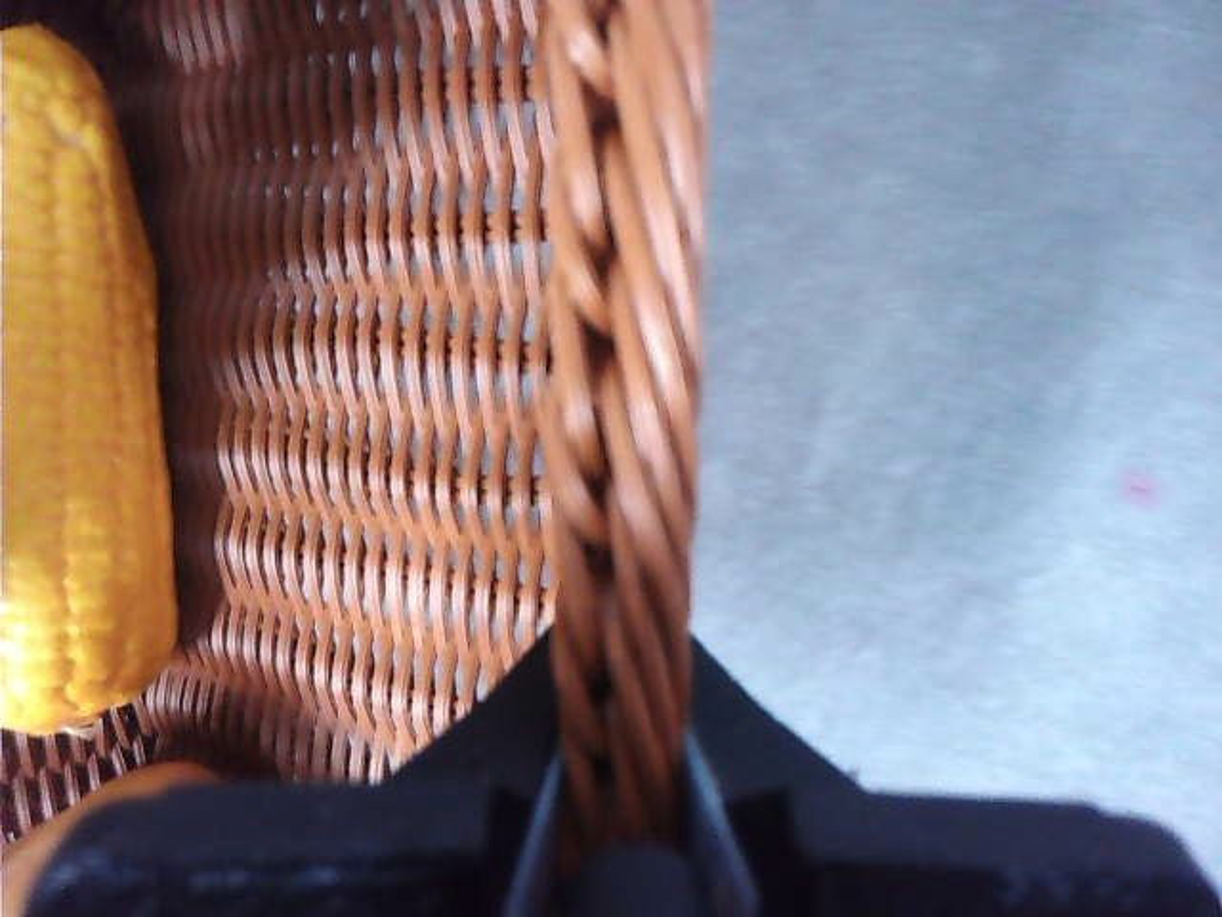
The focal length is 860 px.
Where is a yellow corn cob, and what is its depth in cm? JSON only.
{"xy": [77, 383], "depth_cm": 19.1}
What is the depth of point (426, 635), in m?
0.19
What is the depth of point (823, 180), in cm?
27.6
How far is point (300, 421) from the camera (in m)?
0.20
